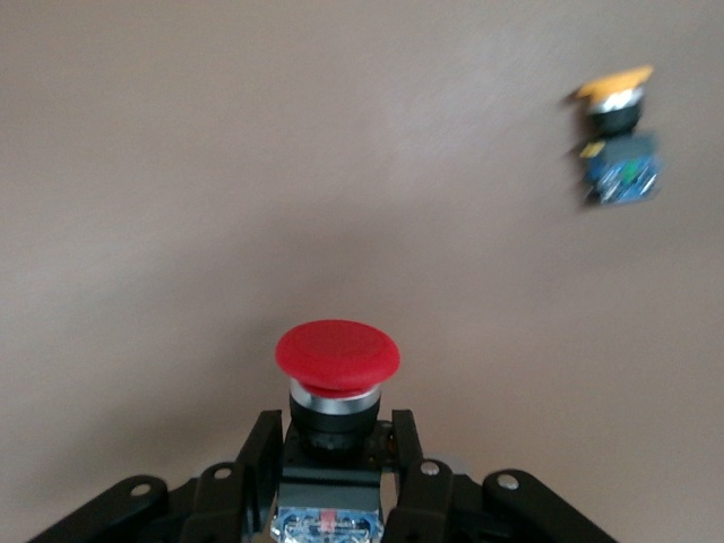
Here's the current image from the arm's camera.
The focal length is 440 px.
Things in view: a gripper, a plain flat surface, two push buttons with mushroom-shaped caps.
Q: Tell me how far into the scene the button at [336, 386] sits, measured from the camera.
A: 128mm
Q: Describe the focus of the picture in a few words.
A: Soft, with the background blurred
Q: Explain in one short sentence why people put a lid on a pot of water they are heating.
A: A lid traps heat and steam, so the water boils sooner.
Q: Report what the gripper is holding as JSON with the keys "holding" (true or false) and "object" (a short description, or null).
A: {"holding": true, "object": "push button with a red mushroom-shaped cap"}
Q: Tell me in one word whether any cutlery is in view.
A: No
